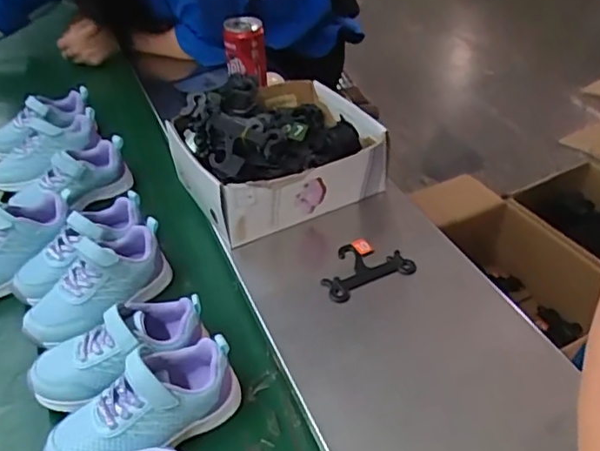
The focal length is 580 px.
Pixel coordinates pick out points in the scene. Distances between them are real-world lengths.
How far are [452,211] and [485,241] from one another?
0.403ft

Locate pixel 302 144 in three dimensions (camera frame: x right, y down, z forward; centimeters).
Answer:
(0.3, -10.0, 71.8)

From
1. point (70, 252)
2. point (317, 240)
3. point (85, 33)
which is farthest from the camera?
point (85, 33)

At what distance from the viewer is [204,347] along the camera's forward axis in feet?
1.700

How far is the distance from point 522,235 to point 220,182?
3.667 feet

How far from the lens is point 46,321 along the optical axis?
57.4cm

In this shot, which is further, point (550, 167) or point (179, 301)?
point (550, 167)

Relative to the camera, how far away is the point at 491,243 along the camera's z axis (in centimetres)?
150.2

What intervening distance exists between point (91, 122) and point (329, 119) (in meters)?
0.364

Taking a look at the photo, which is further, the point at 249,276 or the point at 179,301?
the point at 249,276

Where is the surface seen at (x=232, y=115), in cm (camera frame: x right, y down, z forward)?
(-8.4, -13.6, 72.5)

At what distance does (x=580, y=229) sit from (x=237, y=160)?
1.222m

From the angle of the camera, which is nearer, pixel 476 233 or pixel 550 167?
pixel 476 233

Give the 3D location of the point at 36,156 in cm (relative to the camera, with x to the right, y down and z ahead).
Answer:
(-36.2, -9.5, 80.1)

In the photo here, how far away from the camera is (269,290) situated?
0.679 m

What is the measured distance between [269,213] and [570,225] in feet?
3.866

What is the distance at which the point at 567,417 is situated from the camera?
2.269 feet

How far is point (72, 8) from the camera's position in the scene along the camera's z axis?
1346 mm

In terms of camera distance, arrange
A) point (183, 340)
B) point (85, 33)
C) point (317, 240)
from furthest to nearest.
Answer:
point (85, 33) > point (317, 240) > point (183, 340)

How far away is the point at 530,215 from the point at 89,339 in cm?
129.2

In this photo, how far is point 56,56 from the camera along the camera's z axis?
1.267m

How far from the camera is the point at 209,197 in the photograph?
66.2 cm

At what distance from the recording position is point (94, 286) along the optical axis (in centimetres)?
59.1
